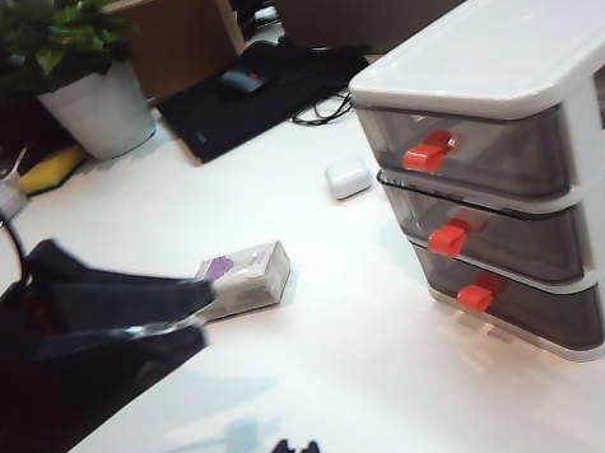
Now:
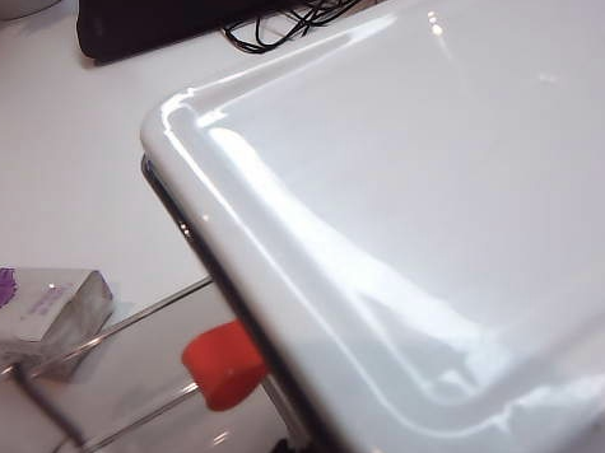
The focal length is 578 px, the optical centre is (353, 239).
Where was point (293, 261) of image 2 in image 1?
[452, 75]
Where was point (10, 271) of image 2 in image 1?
[222, 257]
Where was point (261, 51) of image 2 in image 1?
[324, 122]
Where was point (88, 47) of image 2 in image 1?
[199, 150]
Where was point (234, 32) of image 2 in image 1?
[300, 117]
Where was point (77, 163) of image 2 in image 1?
[222, 213]
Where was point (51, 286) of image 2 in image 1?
[255, 254]
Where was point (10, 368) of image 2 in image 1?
[242, 306]
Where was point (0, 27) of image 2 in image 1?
[112, 162]
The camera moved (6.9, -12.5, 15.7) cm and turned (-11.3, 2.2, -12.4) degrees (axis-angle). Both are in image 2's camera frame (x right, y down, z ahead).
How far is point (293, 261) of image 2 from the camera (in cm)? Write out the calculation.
In image 1: (452, 75)
Lens distortion: small
Without the rotation = (452, 75) rotated by (11.3, -2.2, 12.4) degrees = (484, -29)
Shift in y = -29 - 261 = -290 px
Pixels from centre = -29 - 239 = -268 px
Depth = (focal length · move down - pixels from centre · move ahead) / shift = (578 · (-12.5) - (-268) · 15.7) / (-290) = (-7225 - (-4207.6)) / (-290) = -3017.4 / (-290) = 10.4 cm
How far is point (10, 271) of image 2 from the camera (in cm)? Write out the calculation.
In image 1: (222, 257)
Lens distortion: small
Without the rotation = (222, 257) rotated by (11.3, -2.2, 12.4) degrees = (208, 111)
Shift in x = 208 - 10 = 198 px
Pixels from centre = 208 - 353 = -145 px
Depth = (focal length · move right - pixels from centre · move ahead) / shift = (578 · 6.9 - (-145) · 15.7) / 198 = (3988.2 - (-2276.5)) / 198 = 6264.7 / 198 = 31.6 cm
